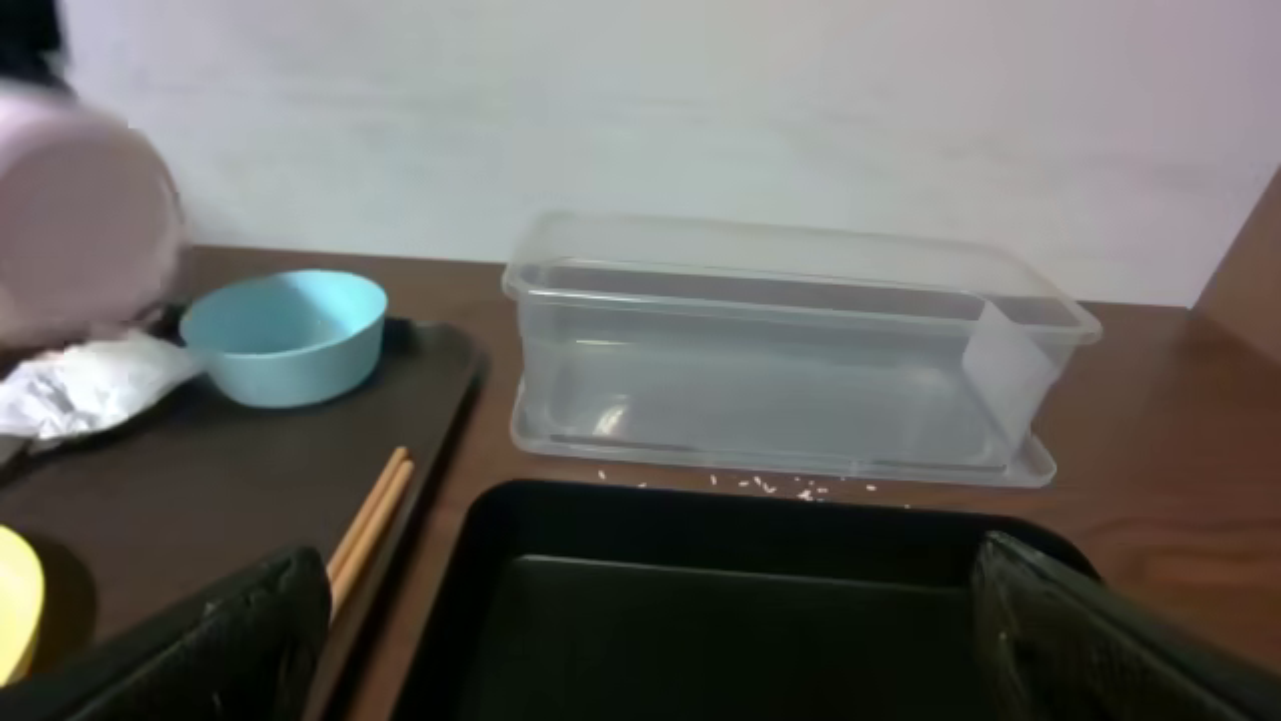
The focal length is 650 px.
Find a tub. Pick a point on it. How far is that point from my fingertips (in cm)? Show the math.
Where the fingertips would meet: at (633, 596), depth ≈ 9.5 cm
Tub: at (779, 351), depth ≈ 37.3 cm
Forward = object depth − fingertip depth = 37.3 − 9.5 = 27.8 cm
Right of the fingertips ≈ 8.3 cm
Down from the fingertips ≈ -3.9 cm
Total distance = √(forward² + right² + down²) = √(27.8² + 8.3² + (-3.9)²) = 29.3 cm
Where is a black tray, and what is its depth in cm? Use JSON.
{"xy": [761, 621], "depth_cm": 28.8}
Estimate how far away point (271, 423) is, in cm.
38.9
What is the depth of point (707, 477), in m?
0.37
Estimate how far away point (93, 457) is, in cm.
35.3
